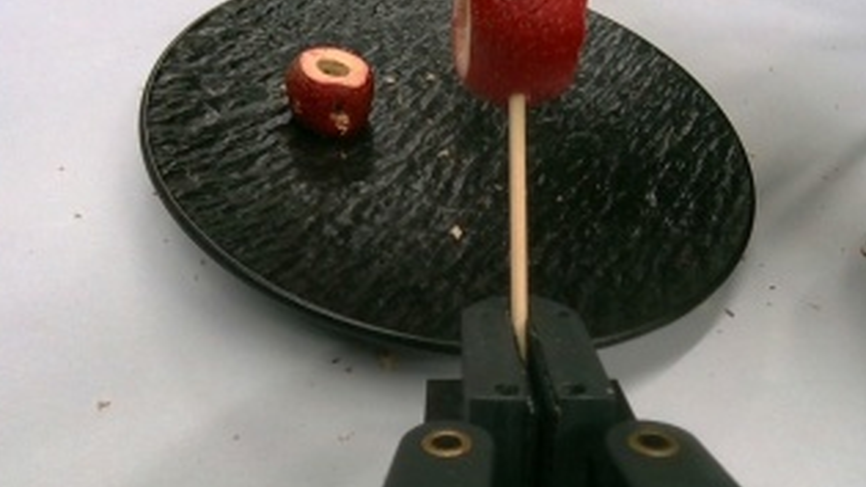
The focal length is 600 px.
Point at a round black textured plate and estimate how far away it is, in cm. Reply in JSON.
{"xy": [358, 224], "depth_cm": 18.3}
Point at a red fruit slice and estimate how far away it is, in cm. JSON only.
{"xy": [331, 72], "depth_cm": 20.4}
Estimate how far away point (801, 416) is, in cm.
17.7
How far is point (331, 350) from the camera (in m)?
0.167
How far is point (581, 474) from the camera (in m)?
0.077
